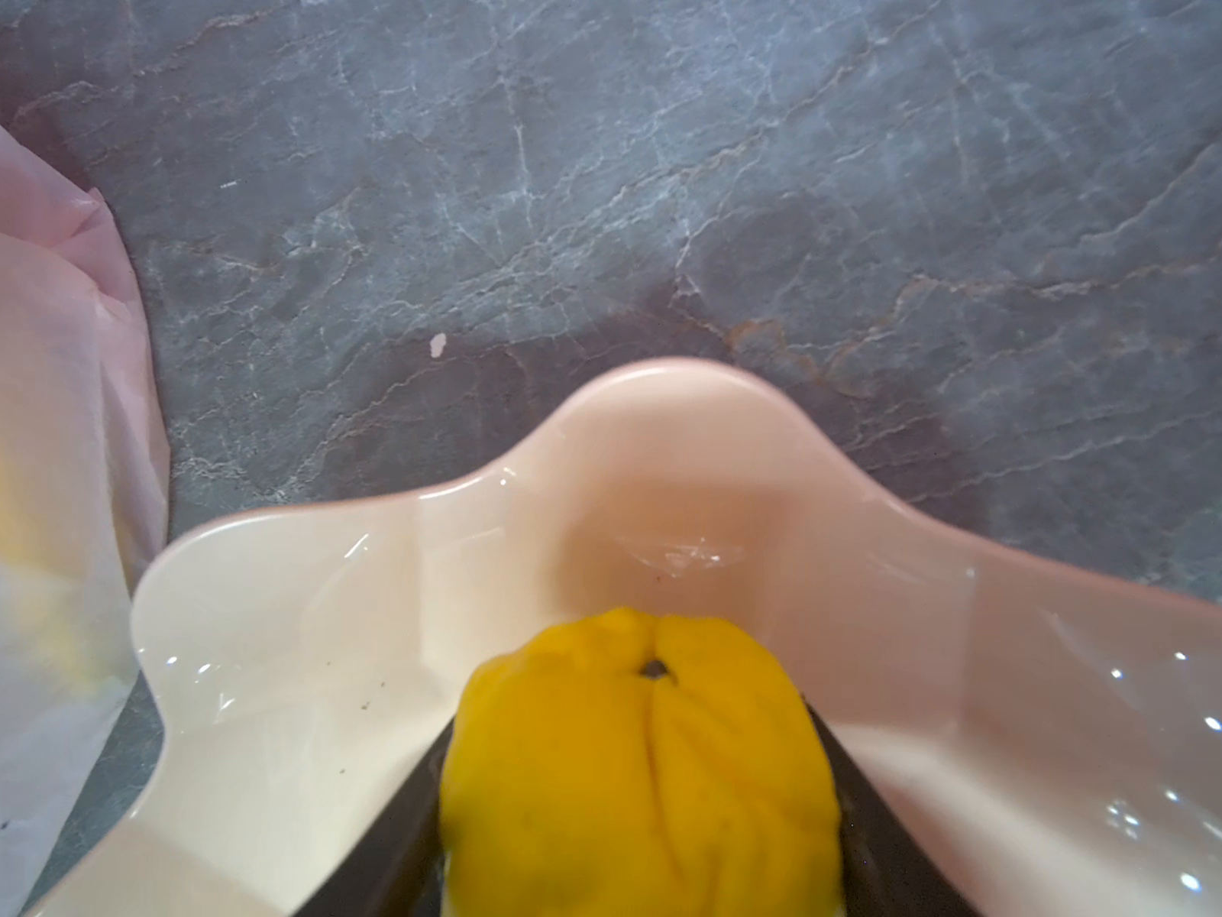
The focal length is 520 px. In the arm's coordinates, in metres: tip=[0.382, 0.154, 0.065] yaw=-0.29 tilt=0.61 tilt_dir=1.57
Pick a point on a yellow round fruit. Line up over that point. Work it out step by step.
Yellow round fruit: at (646, 793)
Where the gripper would land: (619, 740)
Gap right in the picture ≈ 0.010 m
Gap up in the picture ≈ 0.006 m (measured parallel to the ground, though from here the point appears below the landing spot)
Picture right, in the arm's axes = (cos(yaw), sin(yaw)) = (cos(-0.29), sin(-0.29)) = (0.958, -0.286)
Picture up, in the arm's axes = (-sin(yaw), cos(yaw)) = (0.286, 0.958)
Move = gap right × picture right + gap up × picture up = 0.010 × (0.958, -0.286) + 0.006 × (0.286, 0.958) = (0.011, 0.003) m
New position = tip + move = (0.382, 0.154) + (0.011, 0.003) = (0.393, 0.157) m
Distance to move = √(0.011² + 0.003²) = 0.011 m
Lined up before moving (within 0.02 m)? 0.011 < 0.02, so yes
